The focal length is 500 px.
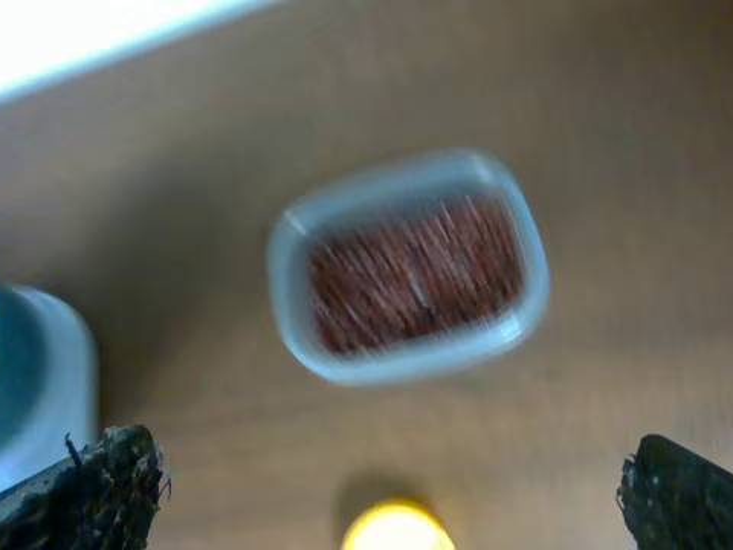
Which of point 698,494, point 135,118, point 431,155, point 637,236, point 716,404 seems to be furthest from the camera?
point 135,118

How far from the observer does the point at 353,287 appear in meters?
0.32

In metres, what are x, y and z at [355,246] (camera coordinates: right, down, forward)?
(-0.007, -0.018, 0.324)

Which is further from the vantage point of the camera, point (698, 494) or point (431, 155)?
point (431, 155)

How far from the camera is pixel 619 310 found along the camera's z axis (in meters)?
0.31

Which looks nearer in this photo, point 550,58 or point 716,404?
point 716,404

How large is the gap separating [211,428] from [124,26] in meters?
0.41

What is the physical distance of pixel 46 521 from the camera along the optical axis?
69mm

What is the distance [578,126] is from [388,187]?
0.492 feet

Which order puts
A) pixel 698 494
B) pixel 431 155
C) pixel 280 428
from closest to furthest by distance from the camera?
pixel 698 494 → pixel 280 428 → pixel 431 155

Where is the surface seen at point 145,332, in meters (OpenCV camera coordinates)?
(-0.175, 0.046, 0.407)

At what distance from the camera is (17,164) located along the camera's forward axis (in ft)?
1.65

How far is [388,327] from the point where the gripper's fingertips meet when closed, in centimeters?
21.2

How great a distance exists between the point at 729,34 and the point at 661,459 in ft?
1.26

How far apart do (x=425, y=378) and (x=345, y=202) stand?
128mm

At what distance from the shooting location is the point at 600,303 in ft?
1.02

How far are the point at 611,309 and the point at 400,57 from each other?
0.26 metres

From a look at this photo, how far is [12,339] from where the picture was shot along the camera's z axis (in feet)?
1.21

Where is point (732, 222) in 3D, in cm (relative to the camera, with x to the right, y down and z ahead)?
(23.5, -3.4, 30.1)

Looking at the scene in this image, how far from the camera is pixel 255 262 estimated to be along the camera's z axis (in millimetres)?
395

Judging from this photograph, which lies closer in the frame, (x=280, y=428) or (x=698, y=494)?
(x=698, y=494)

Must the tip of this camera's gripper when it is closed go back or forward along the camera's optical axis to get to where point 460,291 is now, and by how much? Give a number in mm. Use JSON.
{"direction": "forward", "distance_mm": 205}

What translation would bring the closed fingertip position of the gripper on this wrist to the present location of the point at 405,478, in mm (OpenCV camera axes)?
(20, 97, 225)

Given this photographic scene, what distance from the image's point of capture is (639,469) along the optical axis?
90mm

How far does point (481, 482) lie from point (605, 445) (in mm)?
79

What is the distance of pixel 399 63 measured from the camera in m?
0.41

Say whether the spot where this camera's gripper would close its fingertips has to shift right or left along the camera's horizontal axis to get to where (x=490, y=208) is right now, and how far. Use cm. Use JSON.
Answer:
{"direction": "right", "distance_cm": 7.1}
